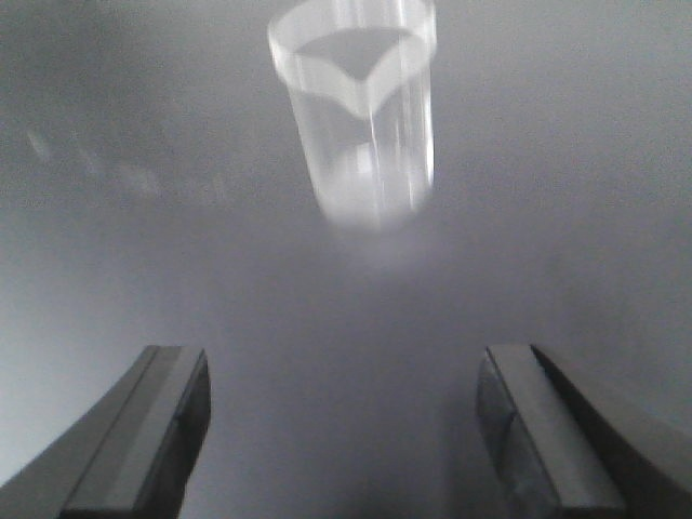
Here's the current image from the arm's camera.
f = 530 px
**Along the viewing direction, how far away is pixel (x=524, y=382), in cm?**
It's 9.7 cm away.

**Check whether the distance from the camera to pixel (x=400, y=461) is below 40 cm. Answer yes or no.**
yes

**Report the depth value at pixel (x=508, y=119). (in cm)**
It's about 27.1 cm away.

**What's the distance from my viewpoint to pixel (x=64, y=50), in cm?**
Roughly 41.5 cm.

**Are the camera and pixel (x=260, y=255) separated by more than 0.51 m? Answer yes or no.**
no

